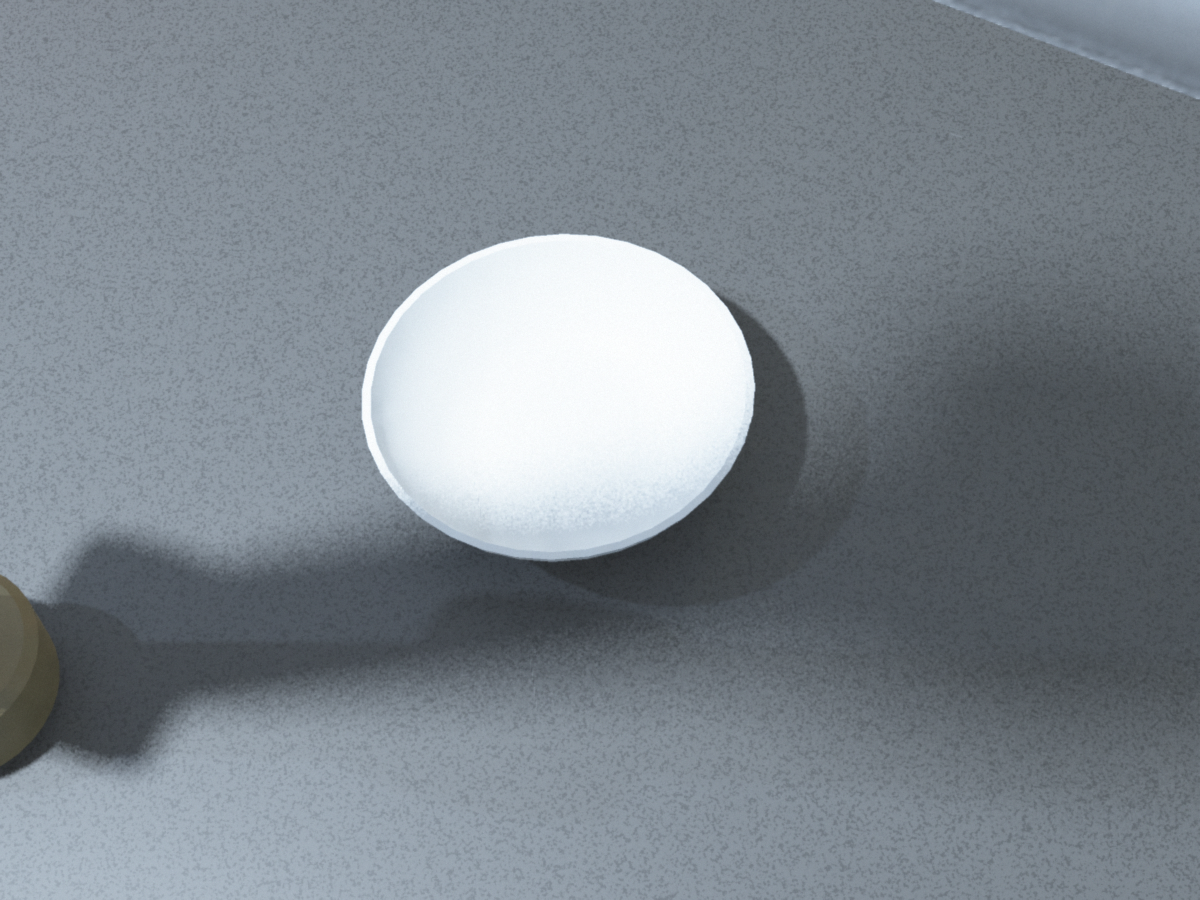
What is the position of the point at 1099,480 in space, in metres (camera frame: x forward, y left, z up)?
(0.743, -0.187, -0.011)

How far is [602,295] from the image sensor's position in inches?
30.60

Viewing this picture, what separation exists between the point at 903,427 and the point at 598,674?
0.509 feet

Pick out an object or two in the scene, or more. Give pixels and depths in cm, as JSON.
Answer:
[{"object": "bowl", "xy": [558, 397], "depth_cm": 76.9}]

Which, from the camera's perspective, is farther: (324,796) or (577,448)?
(577,448)

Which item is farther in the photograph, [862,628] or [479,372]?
[479,372]

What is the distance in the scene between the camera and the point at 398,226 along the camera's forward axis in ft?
2.703

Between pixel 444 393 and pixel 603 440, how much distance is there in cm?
6.5

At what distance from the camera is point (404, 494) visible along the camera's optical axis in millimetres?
711

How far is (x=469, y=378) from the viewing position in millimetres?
772

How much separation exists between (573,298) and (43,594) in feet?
0.756

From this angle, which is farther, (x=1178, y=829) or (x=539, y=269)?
(x=539, y=269)

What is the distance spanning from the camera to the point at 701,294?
2.476ft

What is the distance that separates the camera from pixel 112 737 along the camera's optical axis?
27.69 inches

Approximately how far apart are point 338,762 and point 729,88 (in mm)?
345

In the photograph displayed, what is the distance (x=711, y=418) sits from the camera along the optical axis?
0.745 m

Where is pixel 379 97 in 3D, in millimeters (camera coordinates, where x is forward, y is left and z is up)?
(863, 96, 153)

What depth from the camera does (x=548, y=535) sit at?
73.0cm
